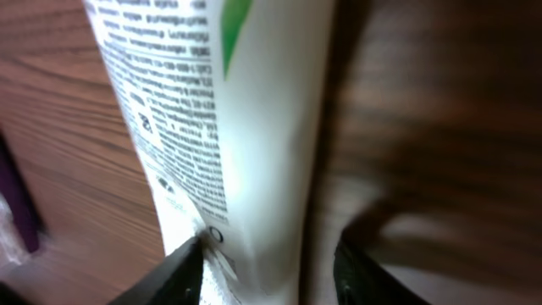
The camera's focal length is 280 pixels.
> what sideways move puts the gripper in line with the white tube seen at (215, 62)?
Approximately 1.0 cm to the left.
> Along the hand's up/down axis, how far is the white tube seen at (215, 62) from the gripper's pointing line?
Just 6.5 cm up.
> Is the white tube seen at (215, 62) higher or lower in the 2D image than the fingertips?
The white tube seen at (215, 62) is higher in the 2D image.
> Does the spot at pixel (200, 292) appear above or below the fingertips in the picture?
In the picture, the spot at pixel (200, 292) is below the fingertips.
